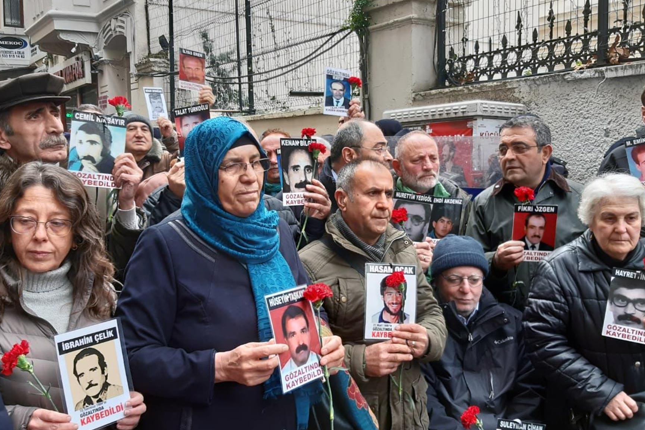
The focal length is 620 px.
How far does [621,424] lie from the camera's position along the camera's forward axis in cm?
295

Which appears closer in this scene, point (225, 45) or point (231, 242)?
point (231, 242)

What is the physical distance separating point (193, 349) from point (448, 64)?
6.48 metres

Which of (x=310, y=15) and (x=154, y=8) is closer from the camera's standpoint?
(x=310, y=15)

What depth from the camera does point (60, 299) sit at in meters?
2.38

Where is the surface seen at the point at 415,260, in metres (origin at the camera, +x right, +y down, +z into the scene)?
(0.47, 0.23, 3.12)

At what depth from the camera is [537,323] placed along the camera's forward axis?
10.4ft

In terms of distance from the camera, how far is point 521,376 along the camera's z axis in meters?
3.41

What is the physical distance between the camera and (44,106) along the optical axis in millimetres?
3326

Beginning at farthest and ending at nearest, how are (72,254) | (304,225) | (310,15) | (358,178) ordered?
(310,15), (304,225), (358,178), (72,254)

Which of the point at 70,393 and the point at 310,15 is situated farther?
the point at 310,15

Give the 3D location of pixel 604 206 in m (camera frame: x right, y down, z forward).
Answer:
(1.45, -0.04, 3.15)

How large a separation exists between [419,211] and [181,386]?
1895mm

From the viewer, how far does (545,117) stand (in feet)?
22.3

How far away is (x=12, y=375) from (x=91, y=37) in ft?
55.7

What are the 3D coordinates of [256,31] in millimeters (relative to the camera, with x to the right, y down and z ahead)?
(-1251, -3464, 11732)

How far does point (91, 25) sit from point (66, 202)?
16.5 m

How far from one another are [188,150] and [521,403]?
226 centimetres

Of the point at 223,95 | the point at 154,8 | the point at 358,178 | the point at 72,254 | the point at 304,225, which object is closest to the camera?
the point at 72,254

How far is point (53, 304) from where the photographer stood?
92.5 inches

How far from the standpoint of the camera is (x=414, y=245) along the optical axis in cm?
346

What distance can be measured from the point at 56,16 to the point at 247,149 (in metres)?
16.8

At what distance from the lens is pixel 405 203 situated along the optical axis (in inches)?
141
